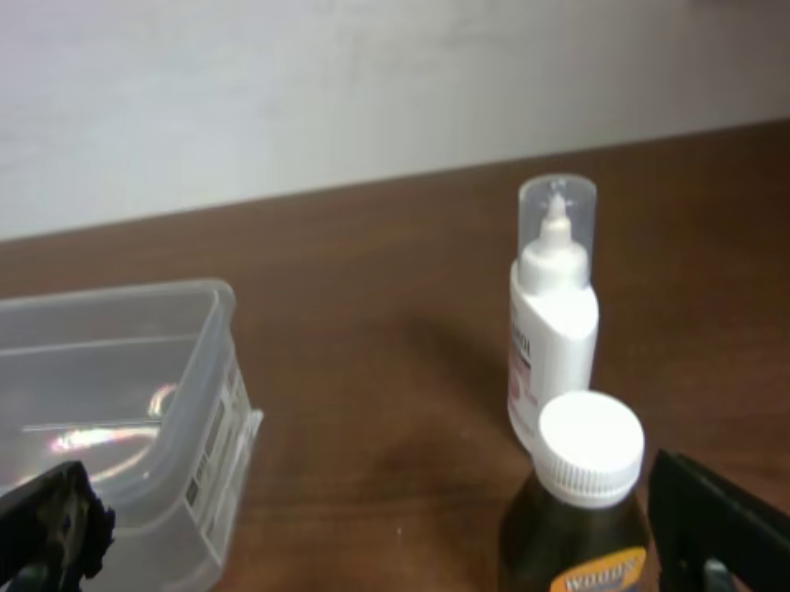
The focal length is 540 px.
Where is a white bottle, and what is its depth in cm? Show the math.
Location: (553, 296)
Edges: (511, 312), (597, 314)
Apparent size = sqrt((597 - 511)^2 + (314 - 312)^2) = 86 px
Actual size: about 3.5 cm
Distance from the camera = focal length * actual size / apparent size = 540 * 3.5 / 86 = 22.0 cm
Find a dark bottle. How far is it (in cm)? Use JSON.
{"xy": [574, 535], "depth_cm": 16.0}
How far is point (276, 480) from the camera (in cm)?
29.0
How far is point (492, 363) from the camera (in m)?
0.337
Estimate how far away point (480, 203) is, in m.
0.514
